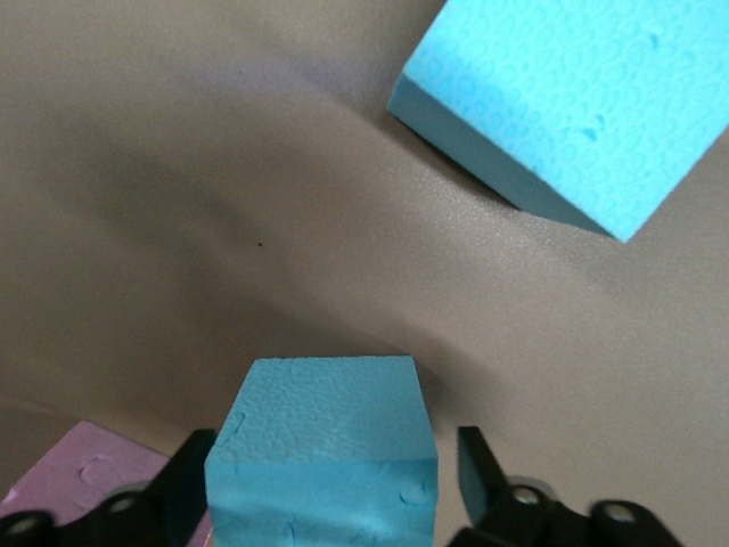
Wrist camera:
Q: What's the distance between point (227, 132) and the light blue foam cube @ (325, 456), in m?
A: Around 0.103 meters.
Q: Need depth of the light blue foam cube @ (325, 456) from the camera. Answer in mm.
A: About 108 millimeters from the camera.
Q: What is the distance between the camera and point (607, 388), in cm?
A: 16.6 centimeters.
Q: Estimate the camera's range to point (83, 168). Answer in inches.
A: Its depth is about 5.7 inches.
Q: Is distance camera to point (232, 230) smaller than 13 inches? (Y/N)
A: Y.
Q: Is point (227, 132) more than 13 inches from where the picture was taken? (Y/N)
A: N.
